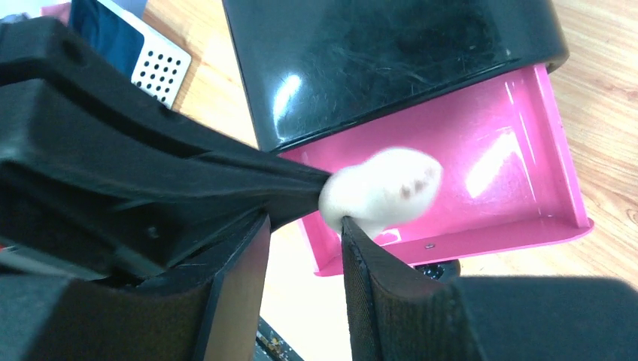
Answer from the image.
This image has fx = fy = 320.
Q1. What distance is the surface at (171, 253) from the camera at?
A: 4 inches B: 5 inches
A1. B: 5 inches

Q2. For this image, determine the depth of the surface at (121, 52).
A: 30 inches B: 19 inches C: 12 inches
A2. B: 19 inches

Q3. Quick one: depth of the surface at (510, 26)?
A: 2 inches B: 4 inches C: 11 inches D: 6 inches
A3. D: 6 inches

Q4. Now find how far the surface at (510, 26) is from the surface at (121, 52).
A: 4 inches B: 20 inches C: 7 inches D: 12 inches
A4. B: 20 inches

